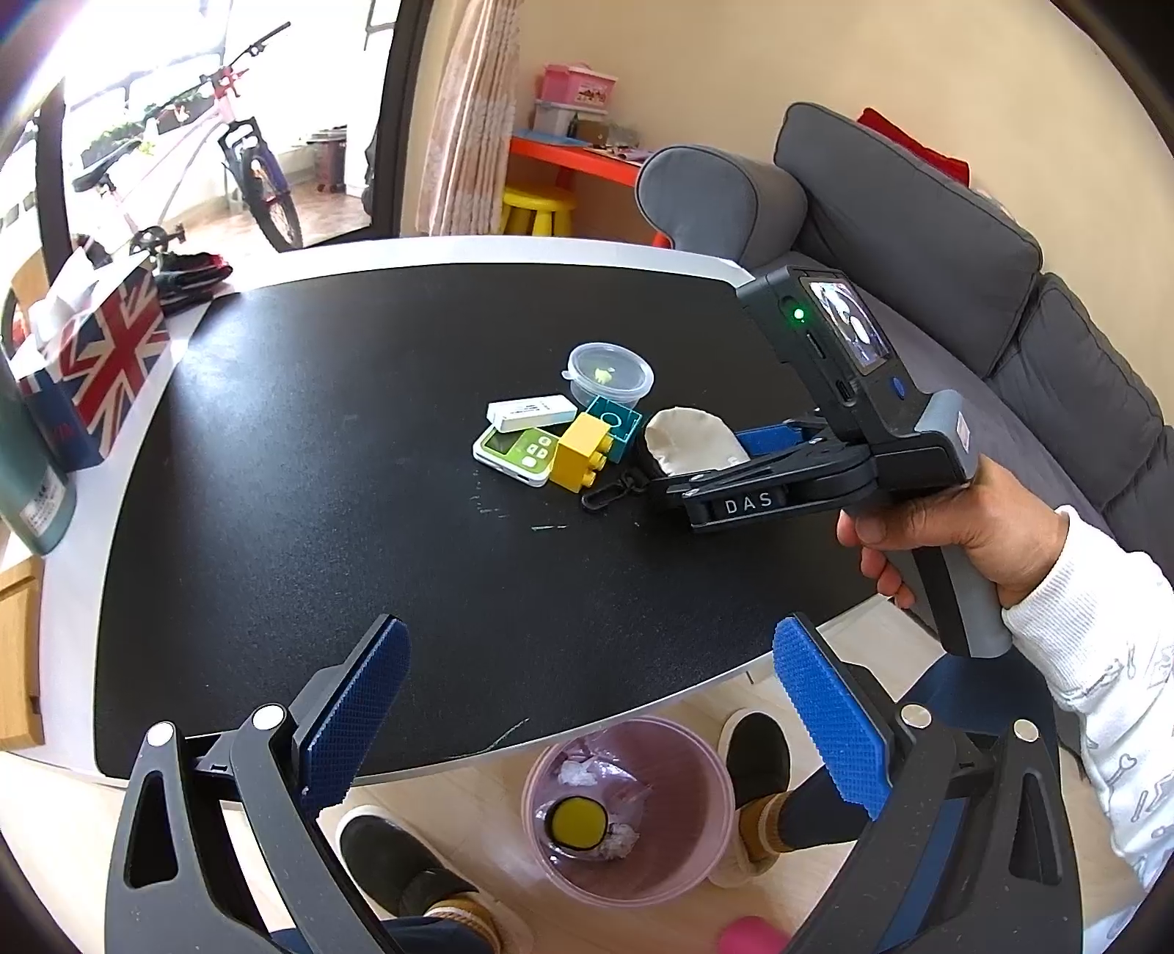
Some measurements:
<question>Give me the width of the yellow toy brick, please. [centimeters]</question>
<answer>2.7 cm</answer>
<question>How much distance separates the camera from the yellow toy brick?
a. 23.8 cm
b. 38.8 cm</question>
<answer>a</answer>
